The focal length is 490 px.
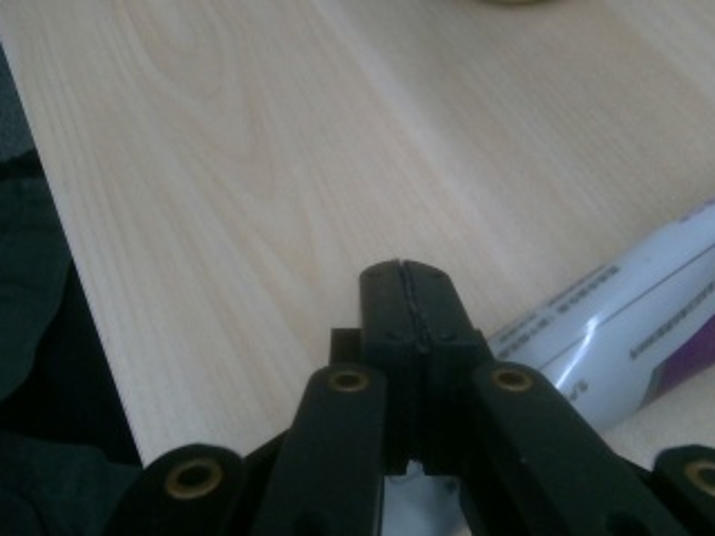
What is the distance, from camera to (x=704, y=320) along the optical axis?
0.325ft

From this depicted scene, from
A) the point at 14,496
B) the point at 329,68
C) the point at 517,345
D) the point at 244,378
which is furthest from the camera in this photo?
the point at 14,496

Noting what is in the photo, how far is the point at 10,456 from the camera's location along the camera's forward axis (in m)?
0.21

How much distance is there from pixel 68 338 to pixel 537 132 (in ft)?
0.72

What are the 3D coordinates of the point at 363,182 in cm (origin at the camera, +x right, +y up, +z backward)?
(0.2, 2.7, -15.1)

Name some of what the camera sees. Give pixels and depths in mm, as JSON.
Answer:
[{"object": "toothpaste tube", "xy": [687, 291], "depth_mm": 96}]

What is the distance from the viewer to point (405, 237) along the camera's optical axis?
0.14 meters

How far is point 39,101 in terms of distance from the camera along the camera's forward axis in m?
0.18

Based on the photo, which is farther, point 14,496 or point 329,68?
point 14,496

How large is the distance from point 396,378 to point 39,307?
22.2 centimetres

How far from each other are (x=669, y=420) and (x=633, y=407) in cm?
3.1

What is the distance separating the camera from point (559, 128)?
0.15 m

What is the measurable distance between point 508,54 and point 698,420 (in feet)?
0.39

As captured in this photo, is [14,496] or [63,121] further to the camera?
[14,496]

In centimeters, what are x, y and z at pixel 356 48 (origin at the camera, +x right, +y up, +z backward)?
(0.0, 7.6, -16.8)

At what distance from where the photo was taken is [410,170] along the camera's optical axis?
151mm

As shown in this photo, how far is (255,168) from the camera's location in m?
0.16

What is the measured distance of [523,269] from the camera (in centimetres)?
13.7
